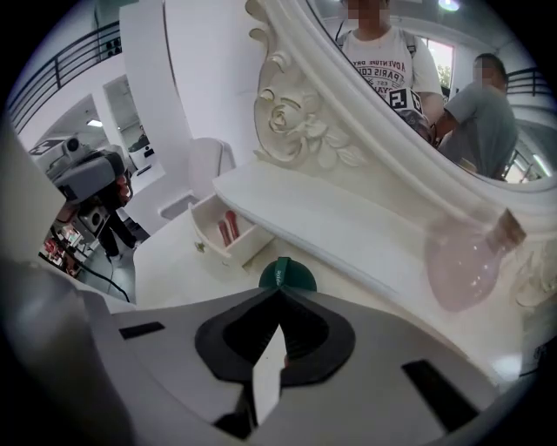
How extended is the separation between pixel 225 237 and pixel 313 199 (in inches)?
7.01

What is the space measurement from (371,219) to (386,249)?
0.047 m

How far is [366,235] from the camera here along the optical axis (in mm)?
140

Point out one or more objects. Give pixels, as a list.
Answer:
- green round case [291, 278]
- open drawer [217, 246]

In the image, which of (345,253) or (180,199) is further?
(180,199)

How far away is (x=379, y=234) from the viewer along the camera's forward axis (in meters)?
0.139

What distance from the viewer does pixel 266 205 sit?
0.616 ft

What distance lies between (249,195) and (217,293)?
6.83 inches

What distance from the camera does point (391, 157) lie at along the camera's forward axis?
0.113 m

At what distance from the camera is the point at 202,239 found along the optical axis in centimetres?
17.9

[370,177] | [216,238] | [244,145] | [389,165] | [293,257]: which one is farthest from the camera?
[244,145]

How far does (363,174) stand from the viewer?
0.163 m

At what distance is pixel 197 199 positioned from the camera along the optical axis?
83.6 cm

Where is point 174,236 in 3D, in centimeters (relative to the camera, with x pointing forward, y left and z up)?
(28.7, 27.4, -3.9)

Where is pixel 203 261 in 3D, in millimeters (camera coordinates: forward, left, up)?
(235, 153, -81)

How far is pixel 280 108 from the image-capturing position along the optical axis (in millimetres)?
165

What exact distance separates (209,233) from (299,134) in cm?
25.9

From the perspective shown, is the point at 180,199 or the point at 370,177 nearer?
the point at 370,177
